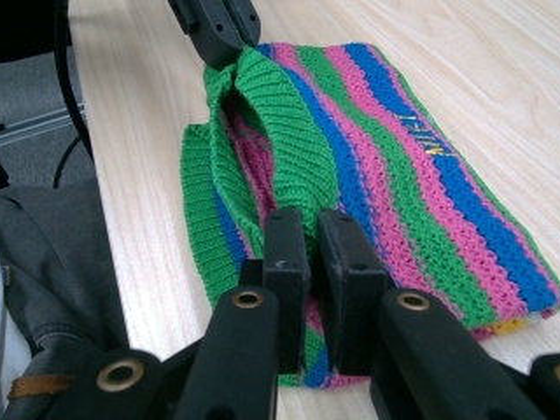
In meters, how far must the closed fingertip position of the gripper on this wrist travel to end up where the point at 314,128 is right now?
0.038

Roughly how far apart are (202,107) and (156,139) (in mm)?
35

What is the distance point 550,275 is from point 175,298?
14.3cm

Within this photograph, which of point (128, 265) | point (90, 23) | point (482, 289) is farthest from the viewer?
point (90, 23)

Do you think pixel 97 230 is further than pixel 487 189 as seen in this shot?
Yes

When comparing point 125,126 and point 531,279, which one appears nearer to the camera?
point 531,279

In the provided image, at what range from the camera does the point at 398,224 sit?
12.5cm

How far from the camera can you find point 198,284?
0.574 feet

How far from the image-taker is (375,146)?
15.7 cm

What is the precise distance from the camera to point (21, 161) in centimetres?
101.4

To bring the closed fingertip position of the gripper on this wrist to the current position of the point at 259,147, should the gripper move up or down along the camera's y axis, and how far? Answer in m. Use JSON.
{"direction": "up", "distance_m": 0.032}

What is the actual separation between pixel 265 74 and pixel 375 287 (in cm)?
10.3

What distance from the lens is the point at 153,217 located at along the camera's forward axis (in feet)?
0.643

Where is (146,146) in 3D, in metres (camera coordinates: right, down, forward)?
(-0.080, -0.038, 0.223)

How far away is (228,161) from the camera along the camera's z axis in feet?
0.456

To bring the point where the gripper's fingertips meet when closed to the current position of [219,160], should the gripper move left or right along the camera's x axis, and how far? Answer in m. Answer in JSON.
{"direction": "left", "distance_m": 0.027}

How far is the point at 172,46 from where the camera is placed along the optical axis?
275 millimetres

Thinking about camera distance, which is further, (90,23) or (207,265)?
(90,23)

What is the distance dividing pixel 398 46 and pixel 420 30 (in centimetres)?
2.4

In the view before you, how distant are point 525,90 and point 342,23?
12.9 cm

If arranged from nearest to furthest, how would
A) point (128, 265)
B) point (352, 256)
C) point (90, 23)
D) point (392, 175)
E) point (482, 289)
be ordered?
point (352, 256)
point (482, 289)
point (392, 175)
point (128, 265)
point (90, 23)

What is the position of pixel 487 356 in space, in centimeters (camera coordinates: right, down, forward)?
(3.0, 2.1, 5.6)

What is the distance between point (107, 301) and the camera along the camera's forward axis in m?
0.285

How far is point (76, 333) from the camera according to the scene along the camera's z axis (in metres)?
0.262

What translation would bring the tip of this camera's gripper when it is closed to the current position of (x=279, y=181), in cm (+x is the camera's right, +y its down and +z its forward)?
(-0.6, -1.5, 0.1)

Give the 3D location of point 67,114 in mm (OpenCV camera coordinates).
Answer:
(-627, -281, 1096)
